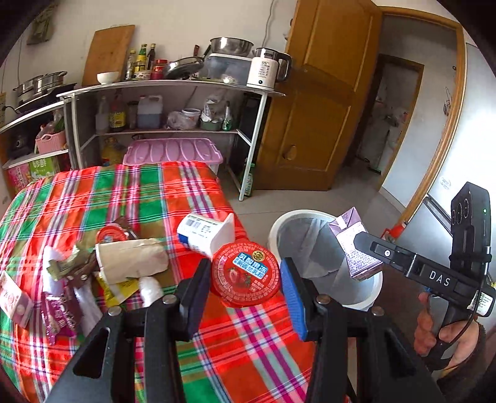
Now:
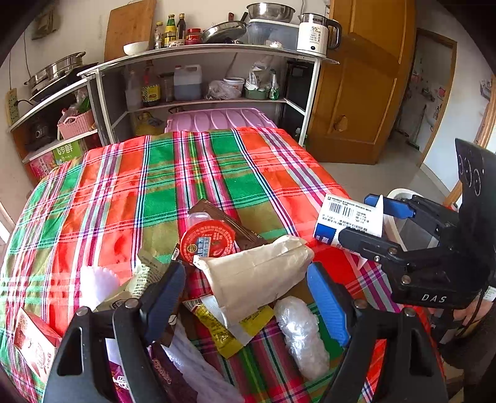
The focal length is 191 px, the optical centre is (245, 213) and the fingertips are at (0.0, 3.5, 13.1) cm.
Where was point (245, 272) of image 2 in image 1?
[115, 252]
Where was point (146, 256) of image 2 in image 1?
[79, 245]
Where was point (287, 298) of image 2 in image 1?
[147, 276]
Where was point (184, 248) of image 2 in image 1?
[98, 241]
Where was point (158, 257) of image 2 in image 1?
[88, 248]
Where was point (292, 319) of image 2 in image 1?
[144, 287]
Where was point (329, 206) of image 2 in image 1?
[186, 221]
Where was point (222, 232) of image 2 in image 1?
[119, 234]
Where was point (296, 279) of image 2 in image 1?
[155, 266]
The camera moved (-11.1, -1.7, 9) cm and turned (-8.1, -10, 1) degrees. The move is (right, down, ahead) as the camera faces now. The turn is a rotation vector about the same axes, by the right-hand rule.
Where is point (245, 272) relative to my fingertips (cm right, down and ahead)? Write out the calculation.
Match in image 1: (115, 252)
Lens distortion: too large to triangulate
Depth ≈ 11.3 cm
Right of the camera = (x - centre x) · depth / focal length = (245 - 245) · 11.3 / 191 = 0.0 cm
Down from the camera = (y - centre y) · depth / focal length = (272 - 213) · 11.3 / 191 = 3.5 cm
From the fingertips = (right, down, depth) - fingertips = (0.0, 3.5, 11.3) - (0.0, 3.5, 13.1) = (0.0, 0.0, -1.8) cm
Between the fingers? yes
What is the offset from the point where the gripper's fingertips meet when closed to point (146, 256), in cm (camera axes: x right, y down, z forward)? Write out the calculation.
Match in image 1: (79, 245)
Lens distortion: too large to triangulate
Depth ≈ 13.8 cm
Right of the camera ≈ -8.0 cm
Down from the camera ≈ 3.5 cm
From the fingertips = (right, down, depth) - fingertips = (-8.0, 3.5, 13.8) - (0.0, 3.5, 13.1) = (-8.0, 0.0, 0.7) cm
Between the fingers? no
